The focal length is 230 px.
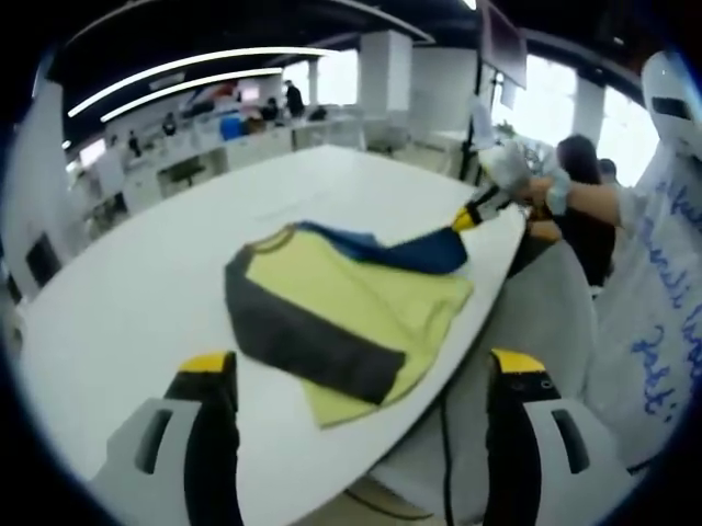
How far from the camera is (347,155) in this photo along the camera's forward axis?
3.735ft

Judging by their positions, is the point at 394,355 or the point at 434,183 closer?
the point at 394,355

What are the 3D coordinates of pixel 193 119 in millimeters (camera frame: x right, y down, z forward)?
(-4115, -3394, 3909)

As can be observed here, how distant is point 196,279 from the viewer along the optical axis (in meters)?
0.407

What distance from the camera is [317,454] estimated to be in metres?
0.195

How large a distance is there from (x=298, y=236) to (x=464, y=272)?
37.4 centimetres

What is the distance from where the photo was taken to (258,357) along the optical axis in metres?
0.289

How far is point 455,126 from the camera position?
4030mm

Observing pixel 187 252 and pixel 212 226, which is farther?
pixel 212 226

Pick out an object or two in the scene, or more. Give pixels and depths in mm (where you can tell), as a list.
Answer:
- black cable (444, 438)
- blue sleeve (423, 253): 439 mm
- yellow shirt (362, 300): 387 mm
- white table (142, 285)
- dark grey sleeve (301, 335): 323 mm

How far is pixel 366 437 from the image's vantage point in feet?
0.705

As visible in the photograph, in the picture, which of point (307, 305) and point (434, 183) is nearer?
point (307, 305)

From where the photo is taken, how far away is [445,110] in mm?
3959

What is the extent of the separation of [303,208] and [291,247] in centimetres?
19.1

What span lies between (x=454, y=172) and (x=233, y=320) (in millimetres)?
2579

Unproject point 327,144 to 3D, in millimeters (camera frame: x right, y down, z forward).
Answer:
(-346, -1200, 2260)

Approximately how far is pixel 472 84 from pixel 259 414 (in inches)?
208.85

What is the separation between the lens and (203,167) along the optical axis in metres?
2.488
